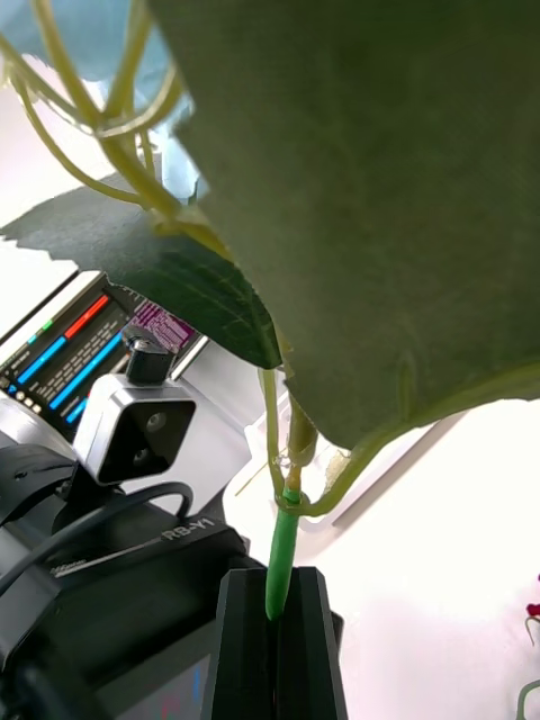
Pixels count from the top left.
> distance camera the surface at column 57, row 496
approximately 21.2 centimeters
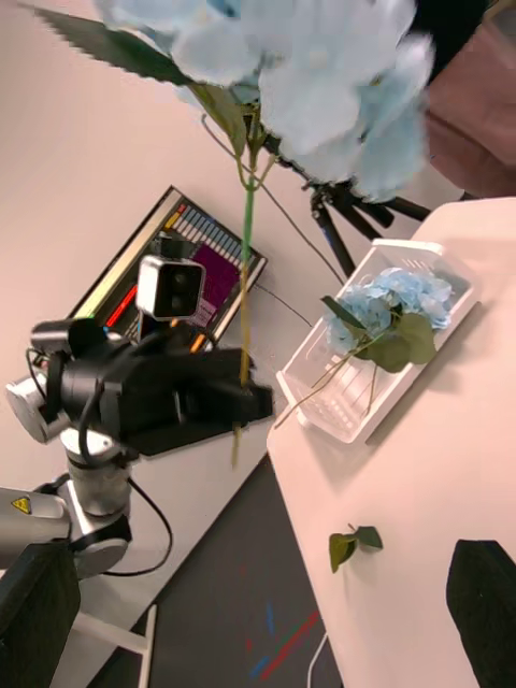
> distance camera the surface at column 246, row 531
approximately 245.1 centimeters
